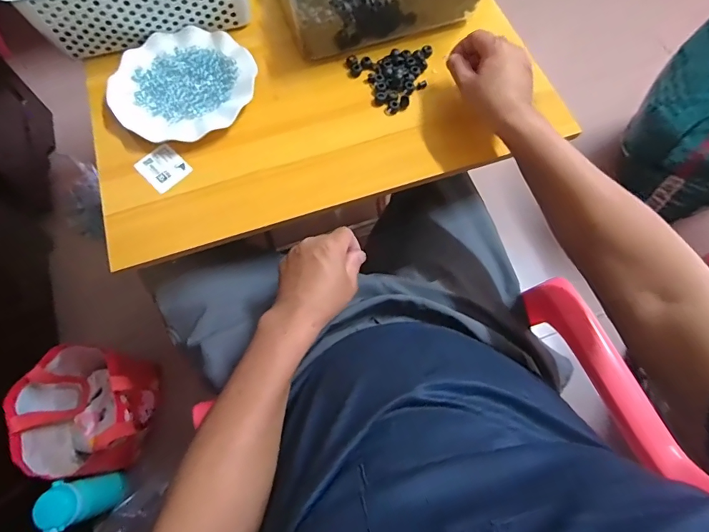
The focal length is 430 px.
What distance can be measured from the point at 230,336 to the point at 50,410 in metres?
0.485

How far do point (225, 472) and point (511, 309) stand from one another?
37.7cm

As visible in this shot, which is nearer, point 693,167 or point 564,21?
point 693,167

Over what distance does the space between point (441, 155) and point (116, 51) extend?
472 mm

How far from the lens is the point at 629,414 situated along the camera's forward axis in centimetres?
44.1

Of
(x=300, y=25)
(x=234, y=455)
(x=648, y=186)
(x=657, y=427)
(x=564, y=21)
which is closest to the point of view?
(x=234, y=455)

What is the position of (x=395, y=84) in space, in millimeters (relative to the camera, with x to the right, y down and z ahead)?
(54, -242, 556)

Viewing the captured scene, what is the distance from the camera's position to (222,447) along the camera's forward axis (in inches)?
14.36

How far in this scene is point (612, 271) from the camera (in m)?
0.393

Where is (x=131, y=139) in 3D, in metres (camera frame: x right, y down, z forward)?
(-0.291, -0.166, 0.531)

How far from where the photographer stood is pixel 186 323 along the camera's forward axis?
517 millimetres

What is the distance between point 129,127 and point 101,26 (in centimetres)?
15.0

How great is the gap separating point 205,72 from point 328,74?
16.5 cm

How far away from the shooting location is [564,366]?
0.530m

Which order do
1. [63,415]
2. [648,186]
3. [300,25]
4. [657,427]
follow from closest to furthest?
[657,427] < [300,25] < [63,415] < [648,186]

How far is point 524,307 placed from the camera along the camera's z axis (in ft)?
1.795

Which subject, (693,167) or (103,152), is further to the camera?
(693,167)

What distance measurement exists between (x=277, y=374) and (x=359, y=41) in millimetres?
459

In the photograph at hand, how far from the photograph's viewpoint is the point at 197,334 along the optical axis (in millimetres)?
503

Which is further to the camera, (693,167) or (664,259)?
(693,167)

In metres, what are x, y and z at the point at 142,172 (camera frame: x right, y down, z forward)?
(-0.262, -0.116, 0.508)

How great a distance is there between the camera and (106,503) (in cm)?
70.3

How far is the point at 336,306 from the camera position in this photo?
1.412 feet
